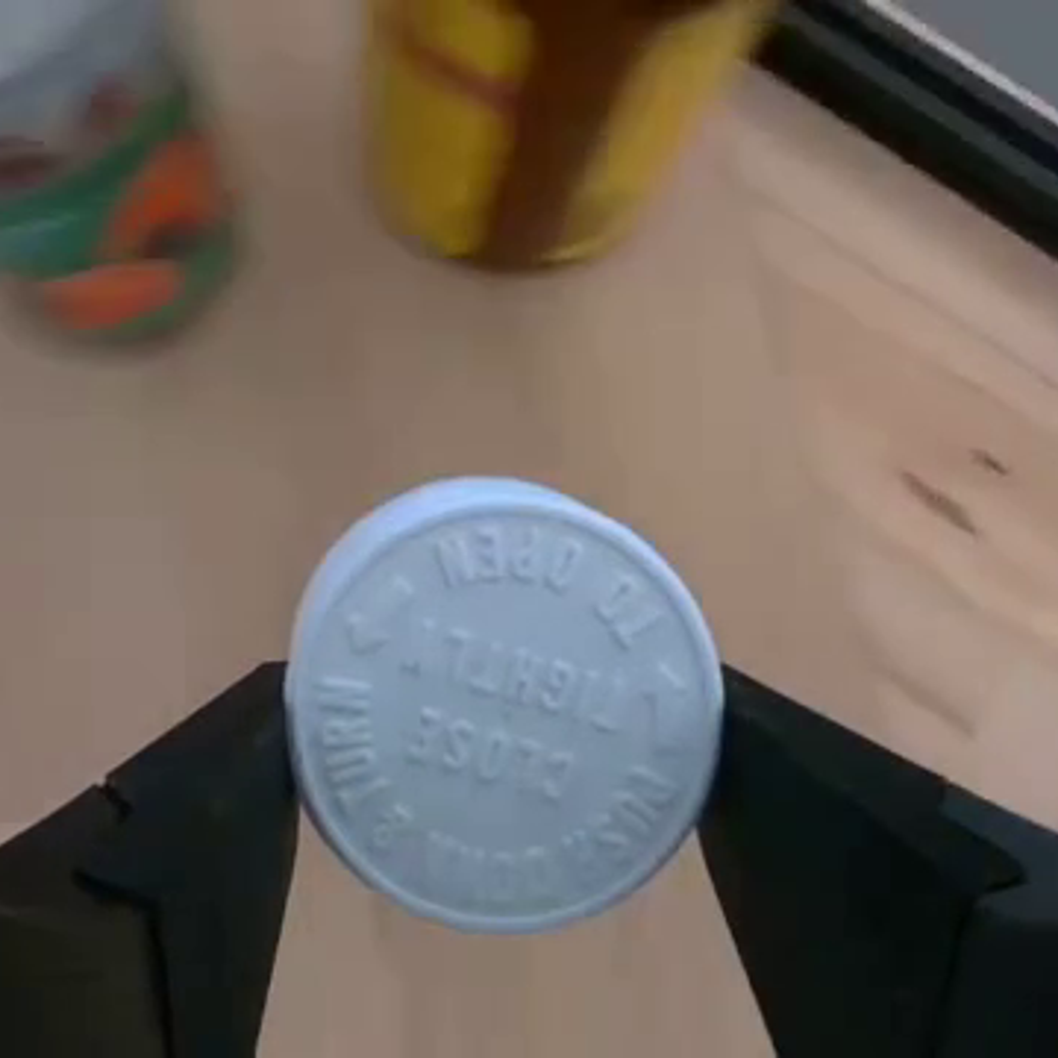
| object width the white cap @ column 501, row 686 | 1.6 inches |
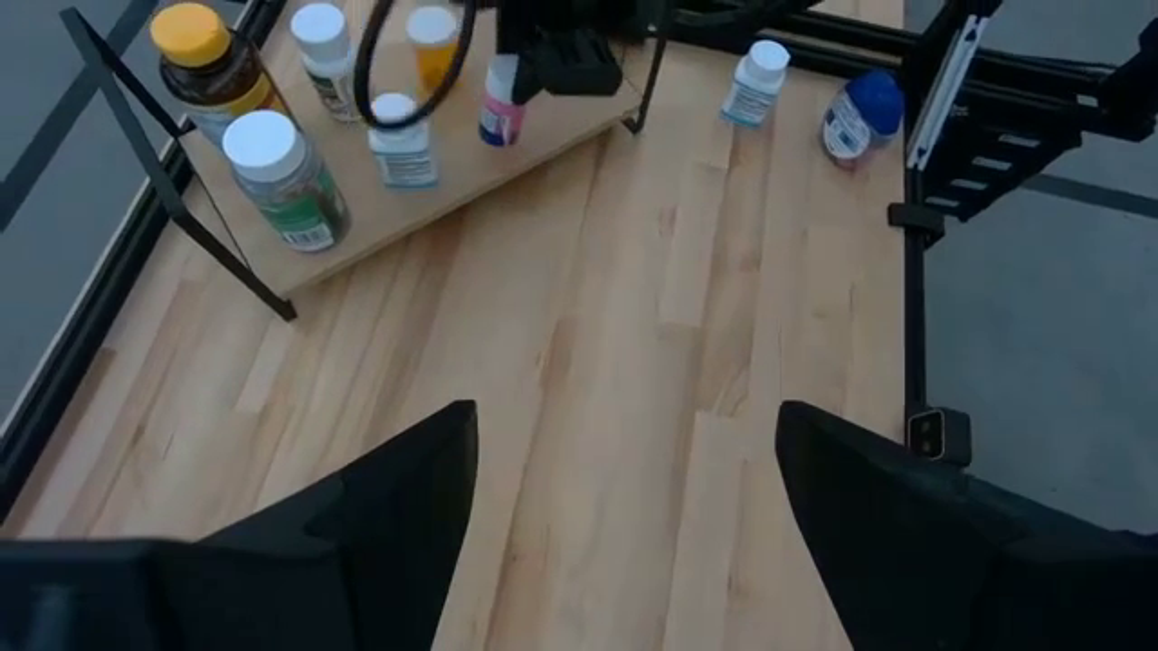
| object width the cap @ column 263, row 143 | 1.9 inches |
